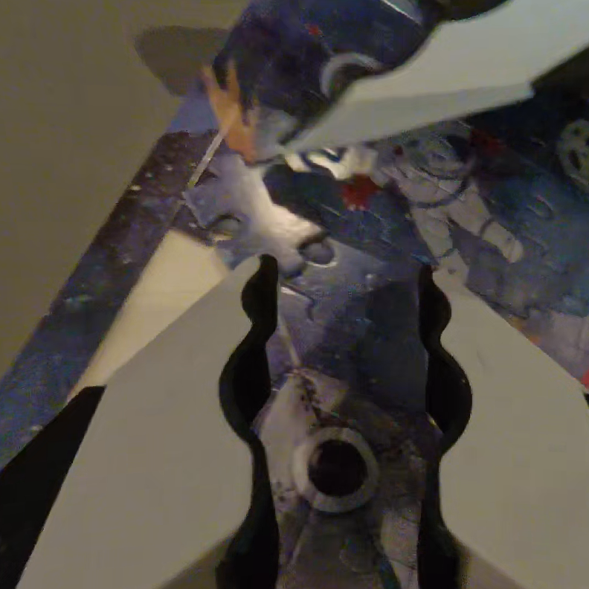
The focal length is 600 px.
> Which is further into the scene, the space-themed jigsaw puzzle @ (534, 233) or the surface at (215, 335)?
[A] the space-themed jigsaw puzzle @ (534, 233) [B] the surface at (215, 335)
[A]
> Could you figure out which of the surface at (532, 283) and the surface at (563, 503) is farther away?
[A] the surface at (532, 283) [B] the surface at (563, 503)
[A]
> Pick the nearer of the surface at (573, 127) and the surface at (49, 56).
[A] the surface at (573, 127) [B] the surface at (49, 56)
[B]
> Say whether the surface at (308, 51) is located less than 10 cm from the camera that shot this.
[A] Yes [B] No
[B]
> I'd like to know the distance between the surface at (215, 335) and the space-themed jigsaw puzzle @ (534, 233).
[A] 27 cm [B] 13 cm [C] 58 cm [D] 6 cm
[B]
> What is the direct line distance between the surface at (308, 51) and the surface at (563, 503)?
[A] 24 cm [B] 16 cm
[B]
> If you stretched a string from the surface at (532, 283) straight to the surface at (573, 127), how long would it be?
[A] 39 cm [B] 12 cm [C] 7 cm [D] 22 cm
[C]
